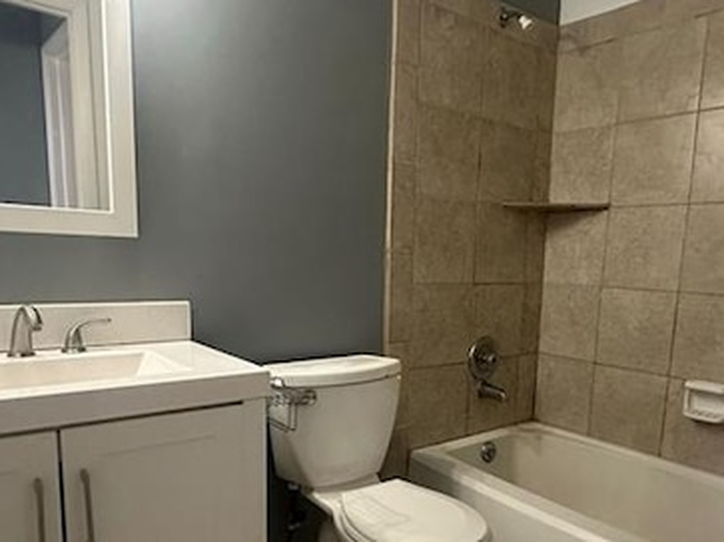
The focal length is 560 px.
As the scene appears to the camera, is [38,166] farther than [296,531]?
No

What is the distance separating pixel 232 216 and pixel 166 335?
1.26ft

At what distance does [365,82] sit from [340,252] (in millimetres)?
545

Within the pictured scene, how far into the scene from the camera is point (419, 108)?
78.8 inches

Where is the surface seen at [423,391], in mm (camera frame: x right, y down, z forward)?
(234, 455, 2031)

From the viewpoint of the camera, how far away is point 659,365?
6.41 feet

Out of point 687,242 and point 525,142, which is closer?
point 687,242

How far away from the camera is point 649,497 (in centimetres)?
189

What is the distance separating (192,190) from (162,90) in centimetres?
25

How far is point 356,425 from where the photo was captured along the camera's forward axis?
1.59 m

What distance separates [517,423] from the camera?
232 centimetres

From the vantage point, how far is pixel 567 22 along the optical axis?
2356 mm

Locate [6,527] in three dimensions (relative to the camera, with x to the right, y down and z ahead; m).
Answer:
(-0.58, 0.43, 0.93)

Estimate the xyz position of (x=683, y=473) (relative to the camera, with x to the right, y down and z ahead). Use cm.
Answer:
(114, 72, 182)

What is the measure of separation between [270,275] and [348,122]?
551mm

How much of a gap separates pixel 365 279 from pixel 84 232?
0.83 m

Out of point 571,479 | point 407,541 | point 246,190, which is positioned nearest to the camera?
point 407,541

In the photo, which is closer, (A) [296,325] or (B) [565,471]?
(A) [296,325]

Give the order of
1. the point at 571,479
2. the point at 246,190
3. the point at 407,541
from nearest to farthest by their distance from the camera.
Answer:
the point at 407,541 → the point at 246,190 → the point at 571,479

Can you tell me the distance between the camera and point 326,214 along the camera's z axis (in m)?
1.83

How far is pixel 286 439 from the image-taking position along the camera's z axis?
1559mm

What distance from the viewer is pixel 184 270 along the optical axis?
5.23 feet

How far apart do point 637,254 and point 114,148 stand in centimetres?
175
